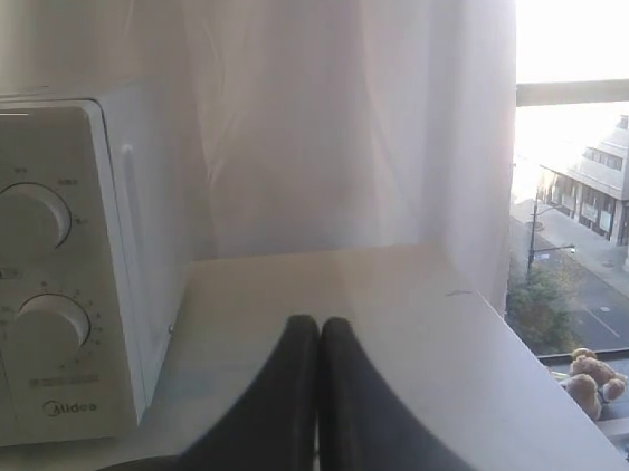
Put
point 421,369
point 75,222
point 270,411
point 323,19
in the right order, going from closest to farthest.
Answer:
point 270,411, point 75,222, point 421,369, point 323,19

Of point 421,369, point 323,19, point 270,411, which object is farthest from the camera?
point 323,19

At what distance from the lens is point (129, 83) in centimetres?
42.3

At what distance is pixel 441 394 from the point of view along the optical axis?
0.42 meters

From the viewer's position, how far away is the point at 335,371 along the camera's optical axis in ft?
0.30

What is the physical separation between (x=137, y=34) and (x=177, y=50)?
50 millimetres

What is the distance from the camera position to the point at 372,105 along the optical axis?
0.72 metres

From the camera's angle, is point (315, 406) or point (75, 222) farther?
point (75, 222)

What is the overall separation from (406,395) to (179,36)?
50.4 cm

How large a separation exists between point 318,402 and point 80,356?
0.30 metres

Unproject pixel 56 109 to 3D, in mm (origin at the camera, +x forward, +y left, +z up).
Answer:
(307, 143, 70)

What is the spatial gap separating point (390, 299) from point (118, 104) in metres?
0.34

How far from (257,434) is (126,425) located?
13.58 inches

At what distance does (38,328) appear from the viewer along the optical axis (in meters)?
0.34

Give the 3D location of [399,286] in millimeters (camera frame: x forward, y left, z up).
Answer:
(617, -95, -57)

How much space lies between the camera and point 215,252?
77.0 centimetres

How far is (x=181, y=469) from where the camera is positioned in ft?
0.21

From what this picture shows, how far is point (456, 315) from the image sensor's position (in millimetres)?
544

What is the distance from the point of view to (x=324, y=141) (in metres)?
0.73

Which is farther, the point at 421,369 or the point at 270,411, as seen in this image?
the point at 421,369

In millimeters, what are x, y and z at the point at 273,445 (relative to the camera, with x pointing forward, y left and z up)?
(71, 5, -27)

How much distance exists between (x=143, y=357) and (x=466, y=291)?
13.56 inches

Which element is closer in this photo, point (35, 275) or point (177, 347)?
point (35, 275)
